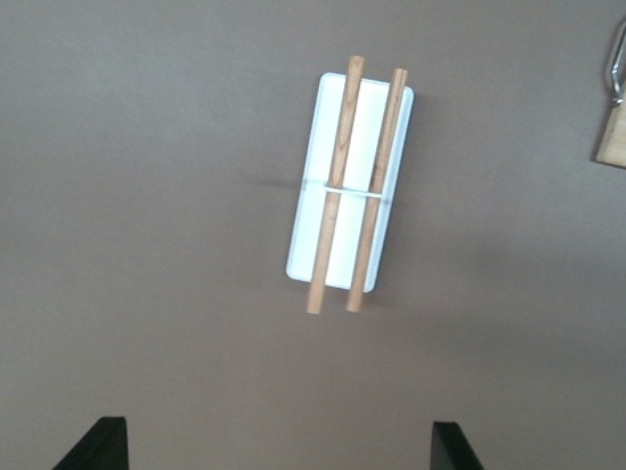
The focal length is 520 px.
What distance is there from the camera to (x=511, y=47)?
57.9 cm

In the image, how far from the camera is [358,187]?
1.949ft

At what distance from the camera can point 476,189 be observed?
1.975ft

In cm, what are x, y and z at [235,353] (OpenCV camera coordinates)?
(-9.7, 14.9, 64.4)

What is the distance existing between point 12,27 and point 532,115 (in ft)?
1.987

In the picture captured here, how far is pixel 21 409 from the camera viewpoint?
0.668 m

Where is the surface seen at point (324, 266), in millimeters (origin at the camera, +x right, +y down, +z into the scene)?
(11, 31, 492)

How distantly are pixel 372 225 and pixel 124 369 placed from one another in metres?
0.380

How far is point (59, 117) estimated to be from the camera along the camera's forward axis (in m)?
0.613

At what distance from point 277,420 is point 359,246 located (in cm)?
27.8

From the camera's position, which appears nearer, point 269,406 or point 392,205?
point 392,205

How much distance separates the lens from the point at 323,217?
48.4 centimetres

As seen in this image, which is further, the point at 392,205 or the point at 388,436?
the point at 388,436

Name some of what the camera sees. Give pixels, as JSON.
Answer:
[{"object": "white tray", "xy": [350, 185]}]

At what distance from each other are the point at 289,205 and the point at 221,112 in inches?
5.24

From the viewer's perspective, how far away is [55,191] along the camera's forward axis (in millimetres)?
626

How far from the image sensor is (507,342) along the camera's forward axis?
2.050 feet
